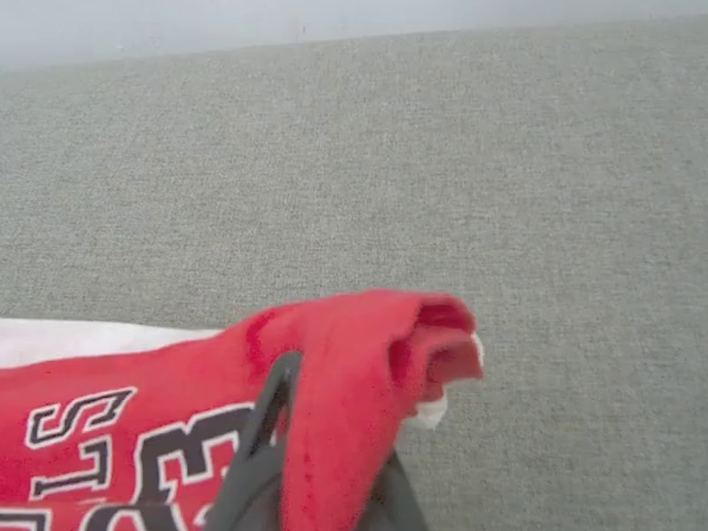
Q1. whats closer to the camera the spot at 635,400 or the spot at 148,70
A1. the spot at 635,400

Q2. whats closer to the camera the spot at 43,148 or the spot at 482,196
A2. the spot at 482,196

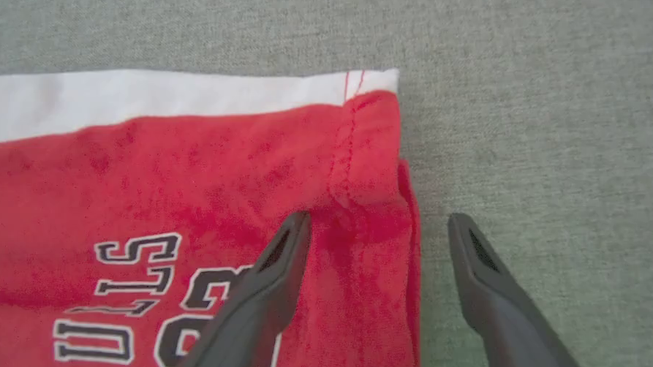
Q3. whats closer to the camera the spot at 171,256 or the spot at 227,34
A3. the spot at 171,256

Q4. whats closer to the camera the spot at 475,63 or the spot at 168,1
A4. the spot at 475,63

